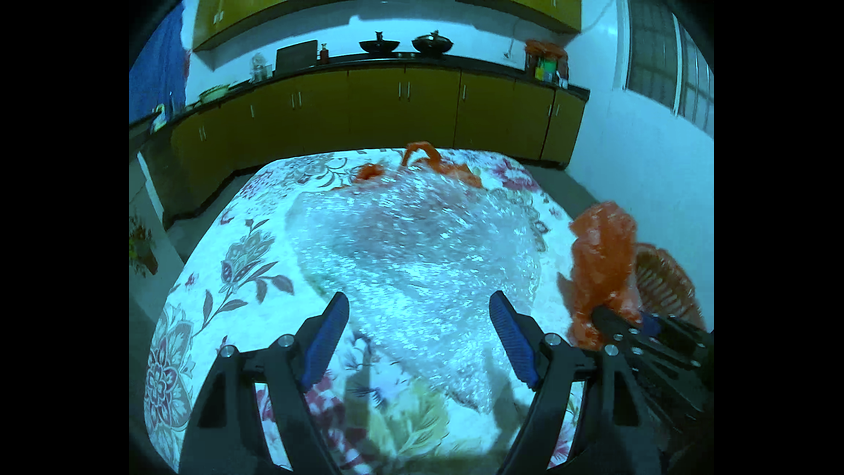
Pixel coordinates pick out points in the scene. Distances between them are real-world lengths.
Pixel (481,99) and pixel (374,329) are 64 inches apart.
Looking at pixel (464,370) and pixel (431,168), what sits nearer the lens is pixel (464,370).
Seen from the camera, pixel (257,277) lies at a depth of 7 inches.
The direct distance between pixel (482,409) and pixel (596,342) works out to 4 inches.
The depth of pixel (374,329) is 6 inches.
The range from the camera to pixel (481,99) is 52 inches.
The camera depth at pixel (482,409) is 4 inches.
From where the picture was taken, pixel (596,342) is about 5 inches away.
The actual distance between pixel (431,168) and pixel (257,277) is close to 8 inches.
